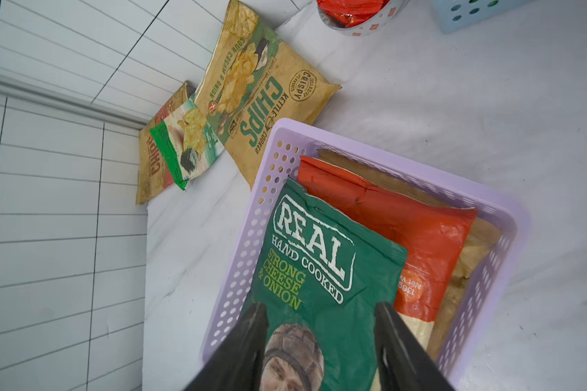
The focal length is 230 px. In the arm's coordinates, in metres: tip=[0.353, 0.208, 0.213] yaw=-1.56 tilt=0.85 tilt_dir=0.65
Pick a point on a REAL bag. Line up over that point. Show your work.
REAL bag: pixel (320, 262)
Spot straight below the gripper: (402, 271)
Error right in the image ≈ -0.082 m
Error up in the image ≈ 0.000 m
Image right, in the arm's axes = (cos(yaw), sin(yaw)) = (cos(-1.56), sin(-1.56)) = (0.011, -1.000)
Image up, in the arm's axes = (-sin(yaw), cos(yaw)) = (1.000, 0.011)
Move = error right × image right + error up × image up = -0.082 × (0.011, -1.000) + 0.000 × (1.000, 0.011) = (-0.001, 0.082) m
New position = tip + move = (0.353, 0.208) + (-0.001, 0.082) = (0.352, 0.290) m
Distance to move = √((-0.001)² + 0.082²) = 0.082 m
Lined up before moving (within 0.02 m)? 0.082 ≥ 0.02, so no
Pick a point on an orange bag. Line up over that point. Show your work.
Orange bag: pixel (392, 219)
Spot straight below the gripper: (402, 271)
Error right in the image ≈ -0.010 m
Error up in the image ≈ 0.040 m
Image right, in the arm's axes = (cos(yaw), sin(yaw)) = (cos(-1.56), sin(-1.56)) = (0.011, -1.000)
Image up, in the arm's axes = (-sin(yaw), cos(yaw)) = (1.000, 0.011)
Move = error right × image right + error up × image up = -0.010 × (0.011, -1.000) + 0.040 × (1.000, 0.011) = (0.040, 0.010) m
New position = tip + move = (0.353, 0.208) + (0.040, 0.010) = (0.393, 0.218) m
Distance to move = √(0.040² + 0.010²) = 0.041 m
Lined up before moving (within 0.02 m)? 0.041 ≥ 0.02, so no
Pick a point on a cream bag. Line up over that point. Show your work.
Cream bag: pixel (478, 247)
Spot straight below the gripper: (402, 271)
Error right in the image ≈ 0.054 m
Error up in the image ≈ 0.018 m
Image right, in the arm's axes = (cos(yaw), sin(yaw)) = (cos(-1.56), sin(-1.56)) = (0.011, -1.000)
Image up, in the arm's axes = (-sin(yaw), cos(yaw)) = (1.000, 0.011)
Move = error right × image right + error up × image up = 0.054 × (0.011, -1.000) + 0.018 × (1.000, 0.011) = (0.019, -0.054) m
New position = tip + move = (0.353, 0.208) + (0.019, -0.054) = (0.372, 0.154) m
Distance to move = √(0.019² + (-0.054)²) = 0.057 m
Lined up before moving (within 0.02 m)? 0.057 ≥ 0.02, so no
